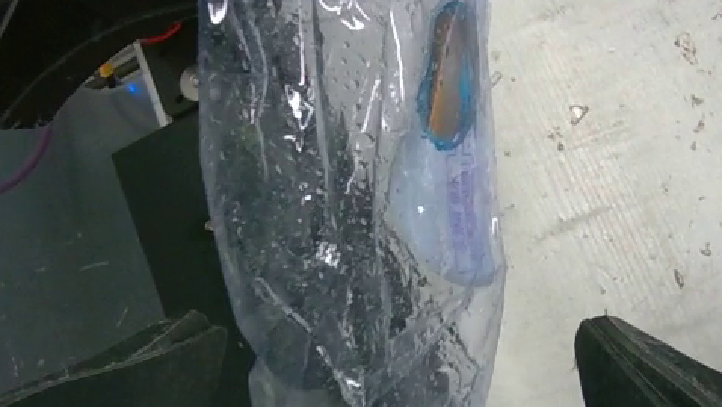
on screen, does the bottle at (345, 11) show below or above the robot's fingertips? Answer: above
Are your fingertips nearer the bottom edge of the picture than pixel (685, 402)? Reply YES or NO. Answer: NO
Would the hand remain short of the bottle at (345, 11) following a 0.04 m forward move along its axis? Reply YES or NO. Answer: NO
